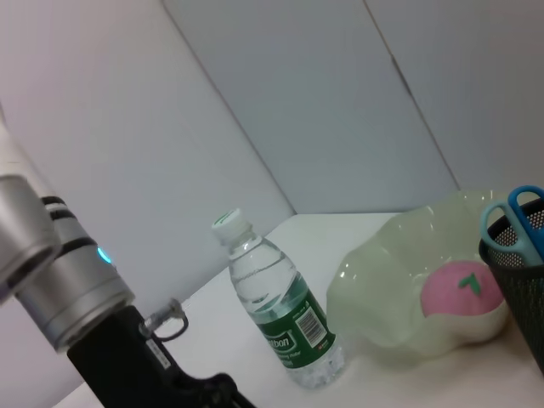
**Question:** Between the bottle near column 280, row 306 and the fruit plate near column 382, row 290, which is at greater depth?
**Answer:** the fruit plate

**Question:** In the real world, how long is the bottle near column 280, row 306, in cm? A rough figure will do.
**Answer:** 18 cm

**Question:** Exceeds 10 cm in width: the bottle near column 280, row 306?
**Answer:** no

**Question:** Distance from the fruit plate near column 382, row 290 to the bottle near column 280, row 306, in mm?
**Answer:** 129 mm

